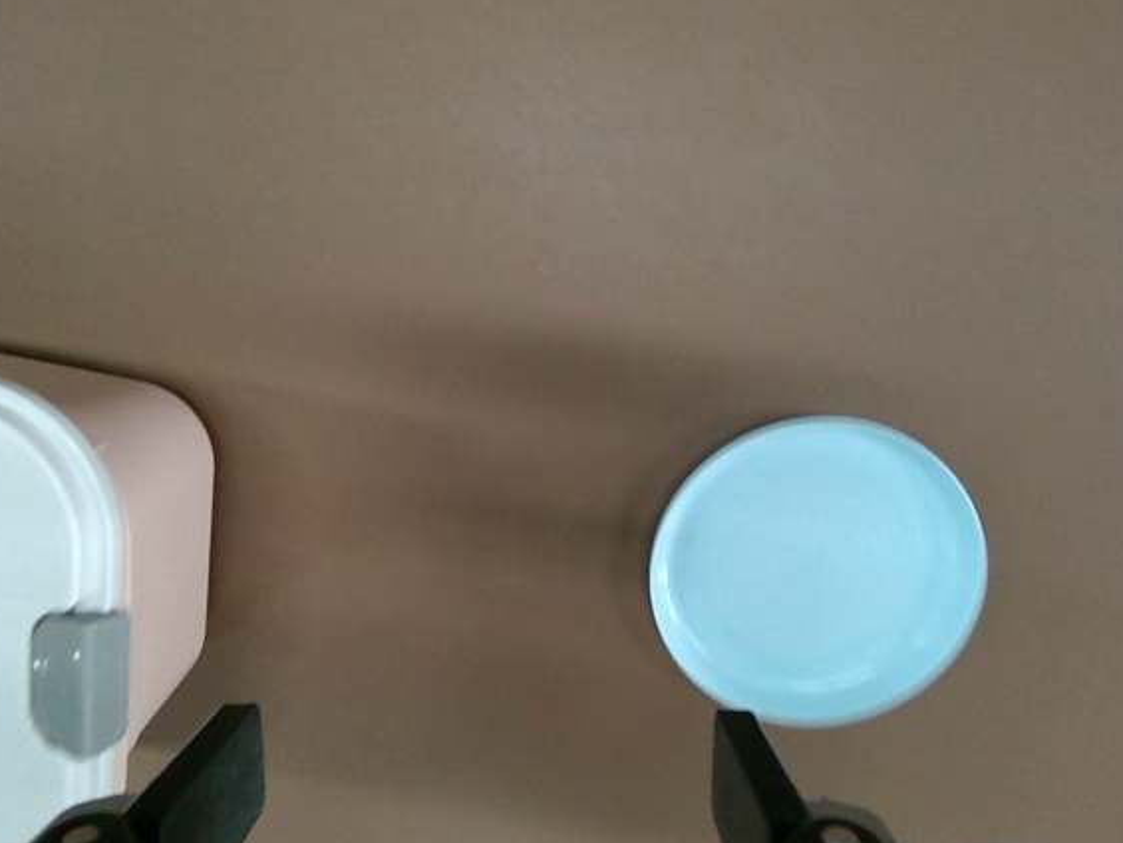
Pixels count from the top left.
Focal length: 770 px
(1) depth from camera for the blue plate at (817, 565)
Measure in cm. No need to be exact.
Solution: 45cm
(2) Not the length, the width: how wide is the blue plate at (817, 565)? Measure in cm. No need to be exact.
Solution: 19cm
